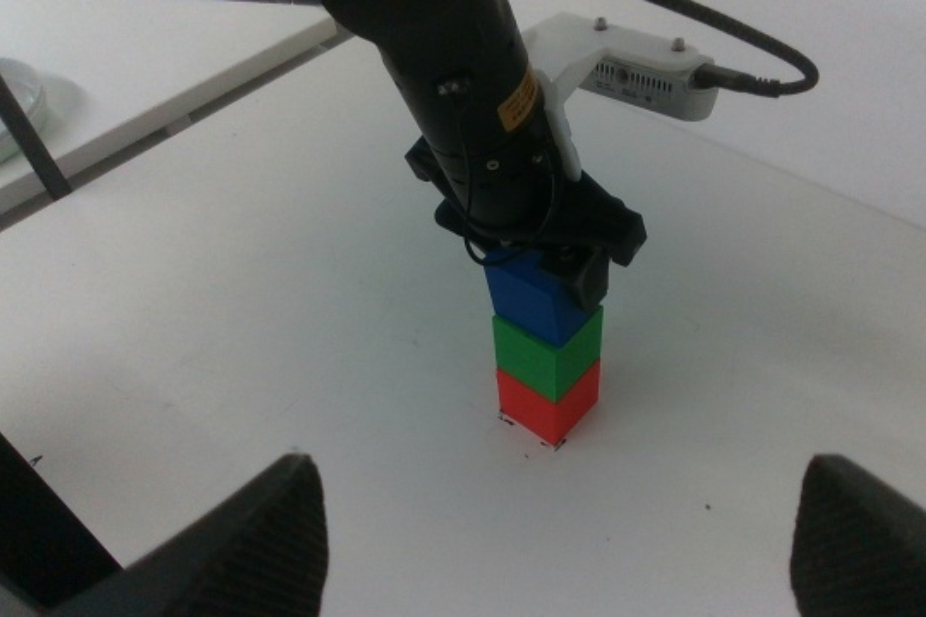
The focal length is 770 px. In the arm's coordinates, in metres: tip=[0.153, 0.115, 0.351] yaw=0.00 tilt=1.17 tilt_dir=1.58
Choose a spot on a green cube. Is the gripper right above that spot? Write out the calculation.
Green cube: pixel (542, 365)
Spot straight below the gripper: below the image
Gap right in the image ≈ 0.004 m
Gap up in the image ≈ 0.254 m
Image right, in the arm's axes = (cos(yaw), sin(yaw)) = (cos(0.00), sin(0.00)) = (1.000, 0.000)
Image up, in the arm's axes = (-sin(yaw), cos(yaw)) = (0.000, 1.000)
Move = gap right × image right + gap up × image up = 0.004 × (1.000, 0.000) + 0.254 × (0.000, 1.000) = (0.004, 0.254) m
Target = tip + move = (0.153, 0.115) + (0.004, 0.254) = (0.157, 0.369) m
Length of the move = √(0.004² + 0.254²) = 0.254 m
Lined up (within 0.02 m)? 0.254 ≥ 0.02, so no
